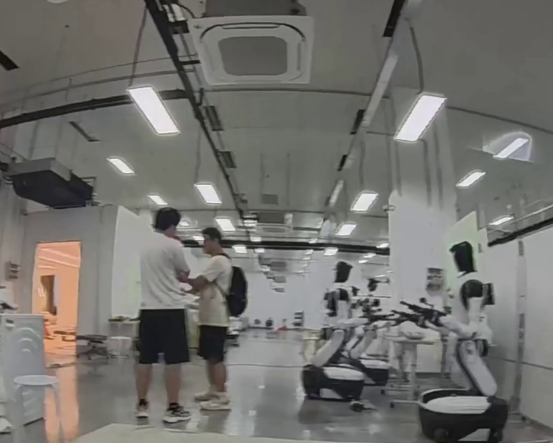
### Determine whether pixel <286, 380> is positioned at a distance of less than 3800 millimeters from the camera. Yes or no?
no

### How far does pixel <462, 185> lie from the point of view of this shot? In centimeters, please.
877.3 centimeters

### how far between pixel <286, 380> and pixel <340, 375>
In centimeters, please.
148.3 centimeters

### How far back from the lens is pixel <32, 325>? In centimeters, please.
239.3 centimeters

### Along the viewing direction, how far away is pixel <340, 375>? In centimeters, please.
391.2 centimeters

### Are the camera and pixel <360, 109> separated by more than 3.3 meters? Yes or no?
yes

